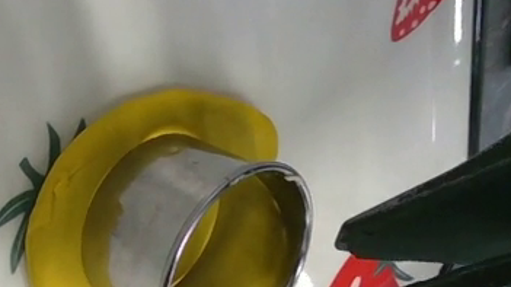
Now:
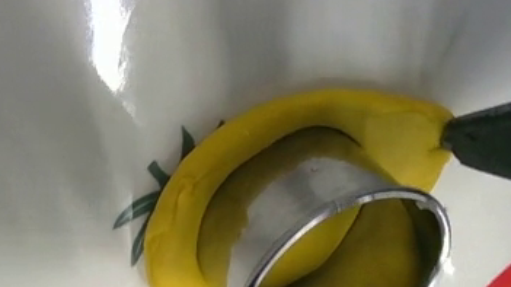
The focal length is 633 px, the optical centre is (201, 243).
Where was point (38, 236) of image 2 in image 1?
out of view
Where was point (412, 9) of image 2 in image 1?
[223, 23]
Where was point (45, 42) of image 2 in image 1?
out of view
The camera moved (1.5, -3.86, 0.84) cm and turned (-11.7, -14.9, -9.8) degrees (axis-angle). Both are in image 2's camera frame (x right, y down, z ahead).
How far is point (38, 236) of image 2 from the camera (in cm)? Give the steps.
Same point in image 1: out of view, so can't triangulate
Depth ≈ 15.0 cm
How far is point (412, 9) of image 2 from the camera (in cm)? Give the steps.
Same point in image 1: (223, 23)
Lens distortion: small
With the camera's turn undone = (223, 23) rotated by (11.7, 14.9, 9.8) degrees = (461, -129)
Parallax in y = -129 − 9 = -138 px
Pixels from centre = -129 − 243 = -372 px
Depth = (focal length × move down − pixels from centre × move ahead) / parallax = (633 × (-3.86) − (-372) × 0.84) / (-138) = (-2443.38 − (-312.48)) / (-138) = -2130.9 / (-138) = 15.4 cm
